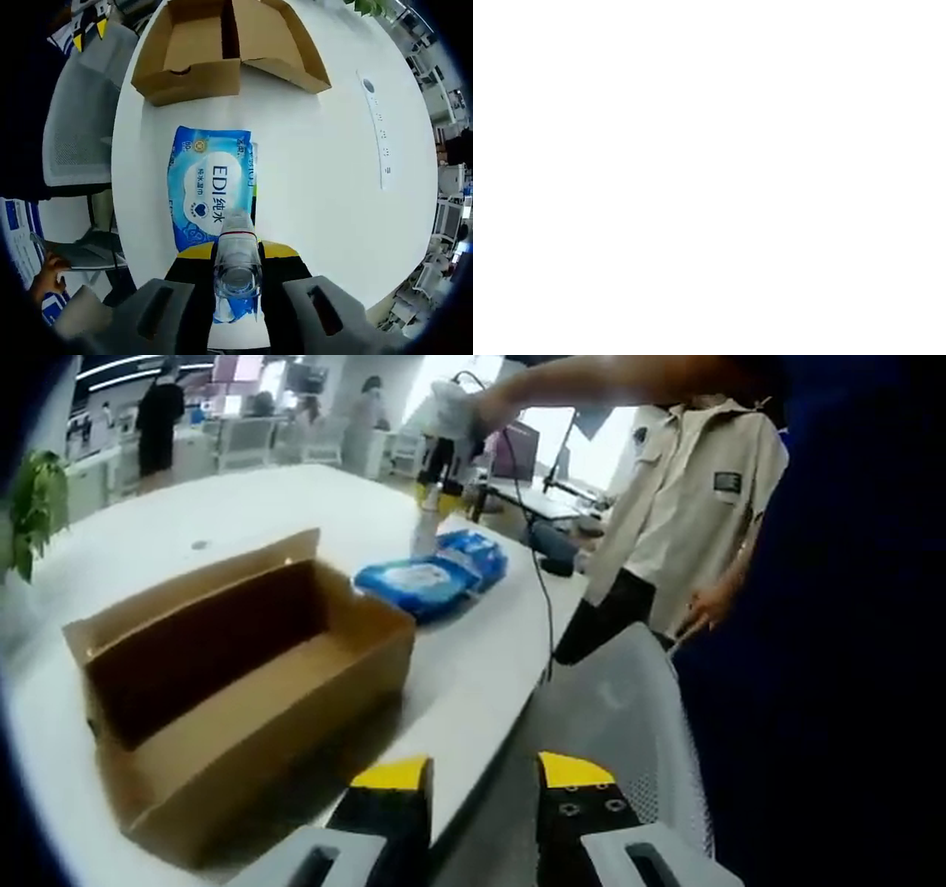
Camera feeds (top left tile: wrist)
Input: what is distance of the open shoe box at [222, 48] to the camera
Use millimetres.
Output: 239 millimetres
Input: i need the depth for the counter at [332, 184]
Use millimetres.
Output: 232 millimetres
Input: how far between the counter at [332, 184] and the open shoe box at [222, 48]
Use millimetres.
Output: 339 millimetres
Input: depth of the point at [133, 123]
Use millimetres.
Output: 241 millimetres
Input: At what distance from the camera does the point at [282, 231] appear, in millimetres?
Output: 232 millimetres
